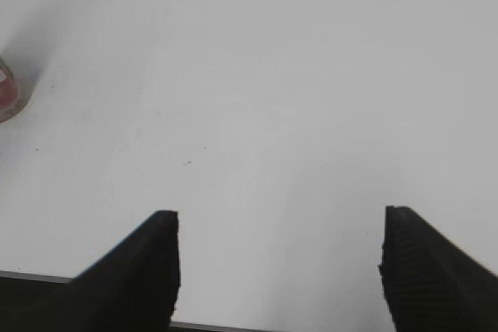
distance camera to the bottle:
40.0 centimetres.
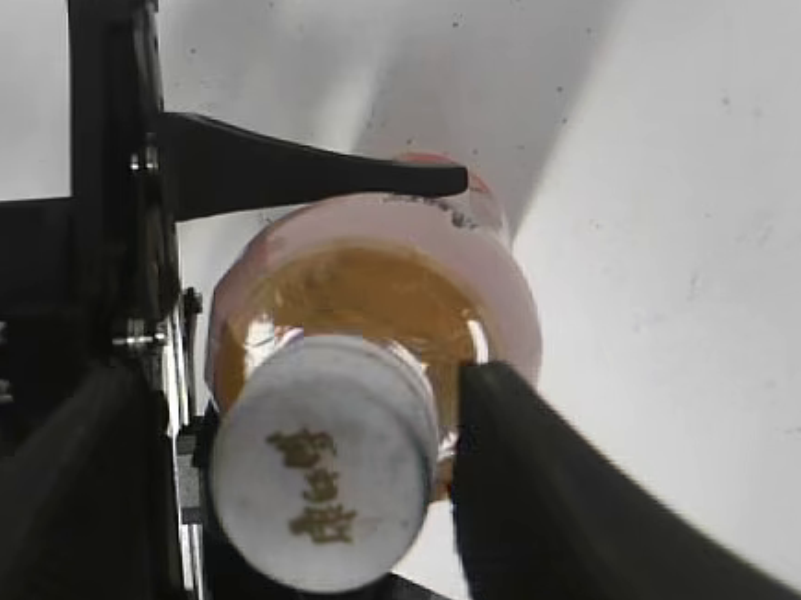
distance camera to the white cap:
10.3 centimetres.
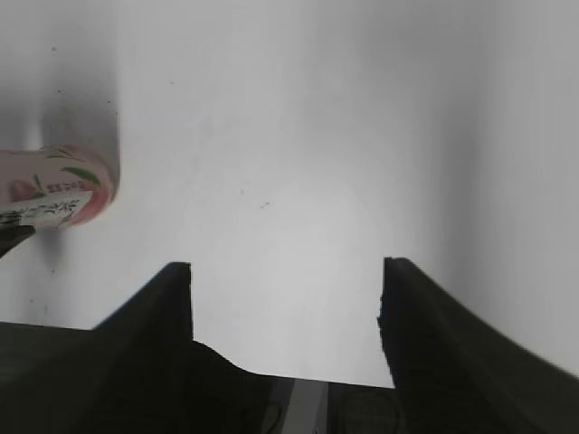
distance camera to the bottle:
29.0 centimetres.
